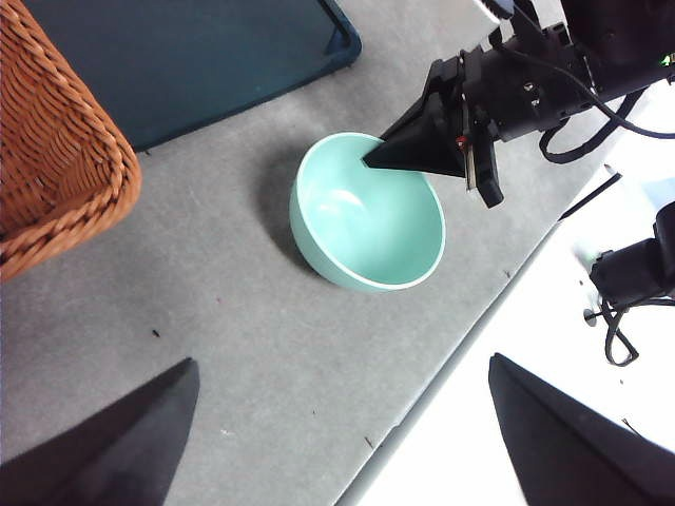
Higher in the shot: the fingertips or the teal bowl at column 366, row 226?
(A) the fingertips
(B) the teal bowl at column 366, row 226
B
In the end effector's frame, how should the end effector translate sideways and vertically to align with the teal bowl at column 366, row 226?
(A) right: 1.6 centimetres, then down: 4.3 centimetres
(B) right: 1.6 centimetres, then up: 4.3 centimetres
A
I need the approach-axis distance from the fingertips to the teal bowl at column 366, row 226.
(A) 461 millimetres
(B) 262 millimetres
B
